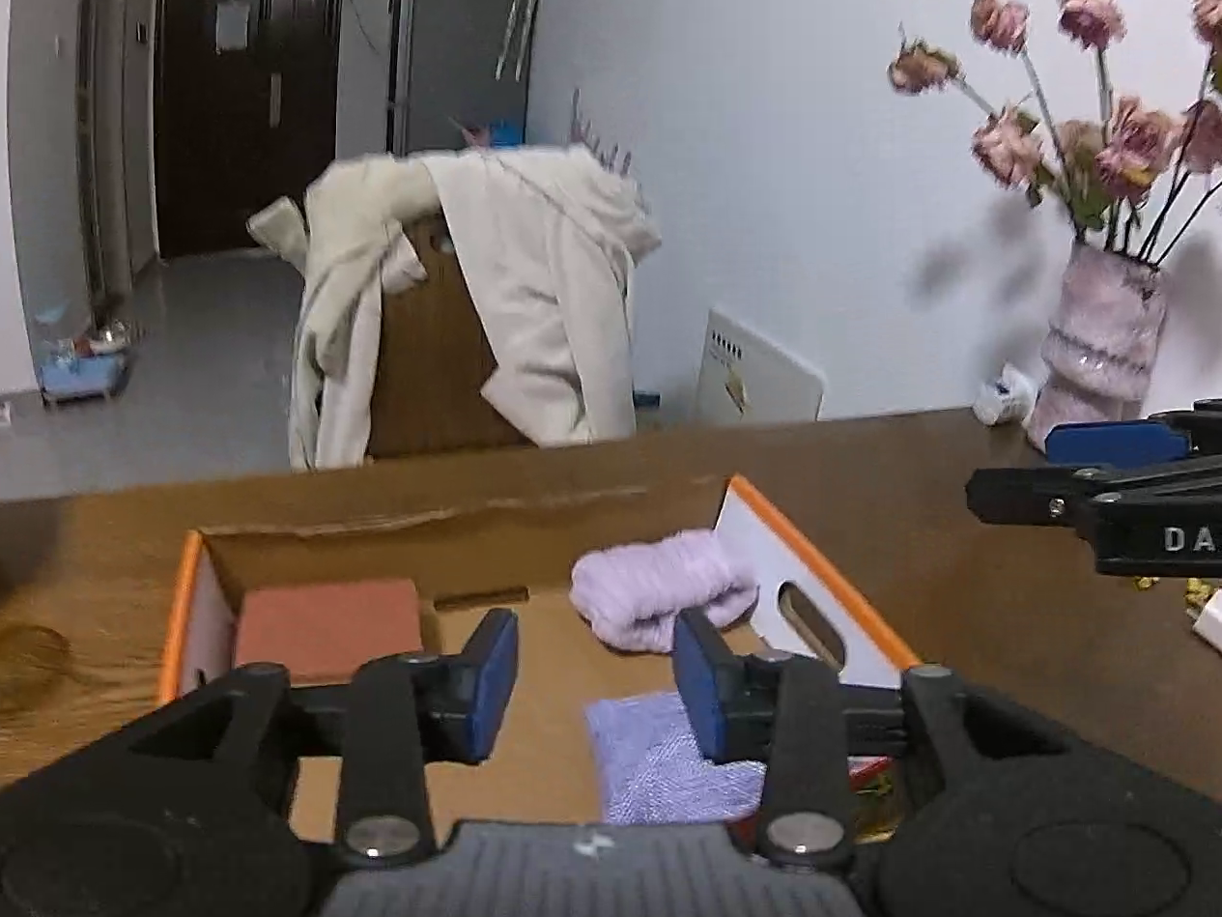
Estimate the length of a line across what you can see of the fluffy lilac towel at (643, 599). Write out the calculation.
Physical size ≈ 10.6 cm
Edges: (580, 614), (754, 573)
Size in the image = √((754 - 580)² + (614 - 573)²) = 179 px
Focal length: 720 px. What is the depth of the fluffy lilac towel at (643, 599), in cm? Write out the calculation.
Distance from the camera = focal length × physical size / size in the image = 720 × 10.6 / 179 = 42.6 cm
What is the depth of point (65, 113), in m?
2.150
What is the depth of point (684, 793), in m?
0.276
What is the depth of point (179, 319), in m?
3.009
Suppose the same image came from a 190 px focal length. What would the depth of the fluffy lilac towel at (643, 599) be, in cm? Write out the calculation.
Distance from the camera = focal length × physical size / size in the image = 190 × 10.6 / 179 = 11.3 cm
